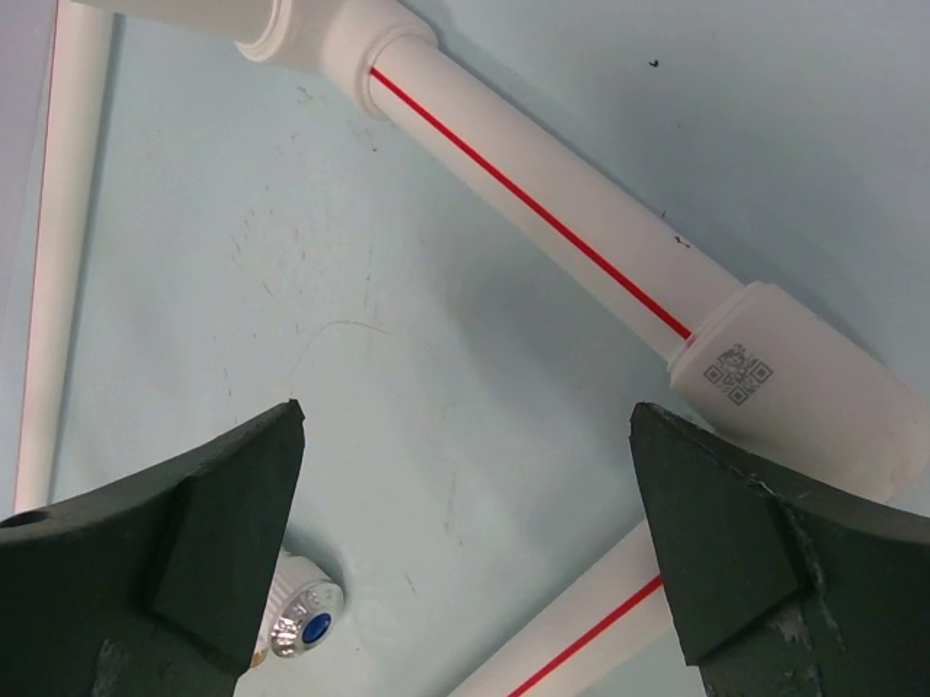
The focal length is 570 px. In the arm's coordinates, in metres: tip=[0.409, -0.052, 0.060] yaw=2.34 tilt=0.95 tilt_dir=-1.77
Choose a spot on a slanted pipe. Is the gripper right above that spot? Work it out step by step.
Slanted pipe: pixel (538, 204)
Going straight down, the gripper lands at: (548, 389)
Offset right in the picture ≈ 0.010 m
Offset up in the picture ≈ 0.055 m
Picture right, in the arm's axes = (cos(yaw), sin(yaw)) = (cos(2.34), sin(2.34)) = (-0.696, 0.718)
Picture up, in the arm's axes = (-sin(yaw), cos(yaw)) = (-0.718, -0.696)
Move = offset right * picture right + offset up * picture up = 0.010 * (-0.696, 0.718) + 0.055 * (-0.718, -0.696) = (-0.046, -0.031) m
Target = tip + move = (0.409, -0.052) + (-0.046, -0.031) = (0.363, -0.083) m
Distance to move = sqrt((-0.046)^2 + (-0.031)^2) = 0.055 m
Lined up (within 0.02 m)? 0.055 >= 0.02, so no
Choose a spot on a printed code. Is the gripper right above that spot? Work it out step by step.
Printed code: pixel (738, 375)
Going straight down, the gripper lands at: (548, 389)
Offset right in the picture ≈ 0.064 m
Offset up in the picture ≈ 0.017 m
Picture right, in the arm's axes = (cos(yaw), sin(yaw)) = (cos(2.34), sin(2.34)) = (-0.696, 0.718)
Picture up, in the arm's axes = (-sin(yaw), cos(yaw)) = (-0.718, -0.696)
Move = offset right * picture right + offset up * picture up = 0.064 * (-0.696, 0.718) + 0.017 * (-0.718, -0.696) = (-0.057, 0.034) m
Target = tip + move = (0.409, -0.052) + (-0.057, 0.034) = (0.352, -0.018) m
Distance to move = sqrt((-0.057)^2 + 0.034^2) = 0.066 m
Lined up (within 0.02 m)? 0.066 >= 0.02, so no
